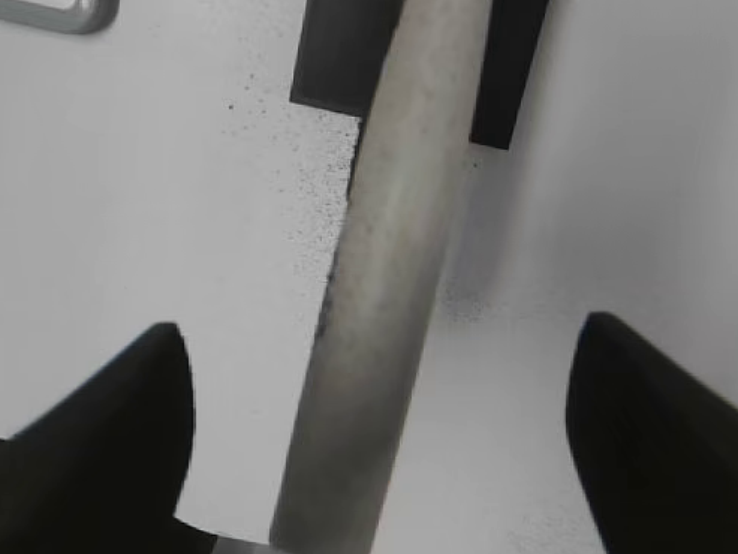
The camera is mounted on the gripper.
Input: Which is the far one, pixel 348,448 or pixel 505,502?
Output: pixel 505,502
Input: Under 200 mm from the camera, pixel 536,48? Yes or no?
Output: no
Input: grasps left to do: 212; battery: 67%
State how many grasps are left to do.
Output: 212 grasps
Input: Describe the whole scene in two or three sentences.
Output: A long, pale grey-brown bar with a worn, speckled surface runs diagonally through the middle of the view, over a white surface scattered with dark specks. A flat black piece lies beneath its upper end, and part of a grey rounded object shows in the top left corner. Two blurry dark gripper fingers reach in from the lower left and right.
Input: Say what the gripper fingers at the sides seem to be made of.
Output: Black plastic or rubber
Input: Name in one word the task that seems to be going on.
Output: Grasping
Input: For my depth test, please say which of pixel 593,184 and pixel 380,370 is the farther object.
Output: pixel 593,184
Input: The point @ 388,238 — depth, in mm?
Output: 121 mm
